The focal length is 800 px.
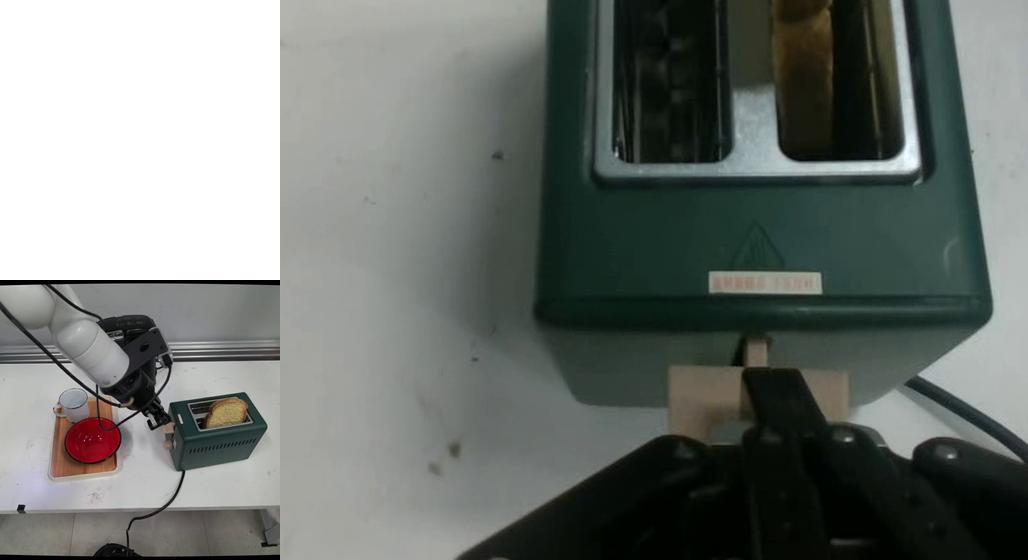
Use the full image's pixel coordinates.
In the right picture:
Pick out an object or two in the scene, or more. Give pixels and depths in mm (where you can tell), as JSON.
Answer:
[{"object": "bread", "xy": [804, 43], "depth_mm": 225}, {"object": "lever", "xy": [699, 401]}]

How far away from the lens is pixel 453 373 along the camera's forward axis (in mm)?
379

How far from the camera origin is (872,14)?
25.6cm

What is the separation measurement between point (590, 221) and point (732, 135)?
49 millimetres

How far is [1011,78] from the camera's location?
1.386 ft

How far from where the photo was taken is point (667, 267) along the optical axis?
22.2 cm

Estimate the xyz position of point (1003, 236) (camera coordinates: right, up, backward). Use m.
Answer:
(0.171, 0.022, -0.397)

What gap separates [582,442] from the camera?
369 mm

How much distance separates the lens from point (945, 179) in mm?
229

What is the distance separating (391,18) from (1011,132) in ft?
1.097

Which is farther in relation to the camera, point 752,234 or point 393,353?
point 393,353

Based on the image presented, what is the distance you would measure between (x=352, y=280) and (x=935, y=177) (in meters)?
0.283

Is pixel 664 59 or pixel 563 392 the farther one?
pixel 563 392

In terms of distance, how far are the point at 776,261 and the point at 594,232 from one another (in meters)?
0.051

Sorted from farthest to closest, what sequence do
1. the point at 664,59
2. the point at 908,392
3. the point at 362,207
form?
the point at 362,207
the point at 908,392
the point at 664,59

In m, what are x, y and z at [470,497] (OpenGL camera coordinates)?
(-0.082, -0.098, -0.362)

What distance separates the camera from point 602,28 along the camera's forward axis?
9.73 inches

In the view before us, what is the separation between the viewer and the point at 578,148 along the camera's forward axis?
233 millimetres
